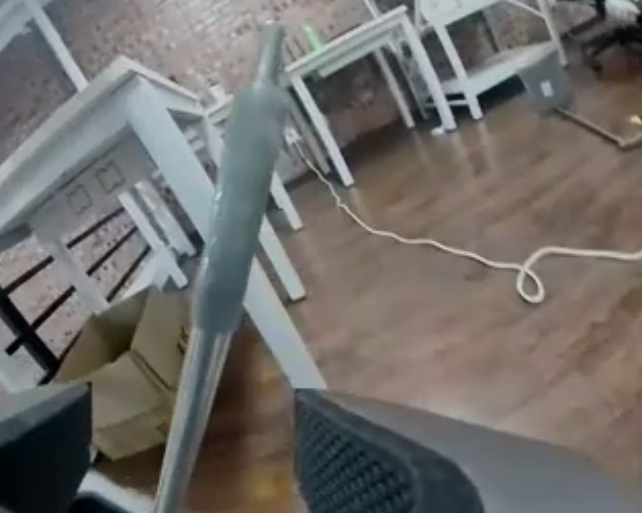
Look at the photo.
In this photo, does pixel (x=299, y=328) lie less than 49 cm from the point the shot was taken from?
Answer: No
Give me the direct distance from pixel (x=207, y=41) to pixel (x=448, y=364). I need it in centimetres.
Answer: 222.8
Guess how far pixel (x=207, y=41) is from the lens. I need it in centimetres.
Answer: 174.1
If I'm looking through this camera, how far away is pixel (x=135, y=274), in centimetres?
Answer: 167.3
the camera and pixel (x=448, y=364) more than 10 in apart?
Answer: Yes
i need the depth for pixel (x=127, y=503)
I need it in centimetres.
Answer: 52.4
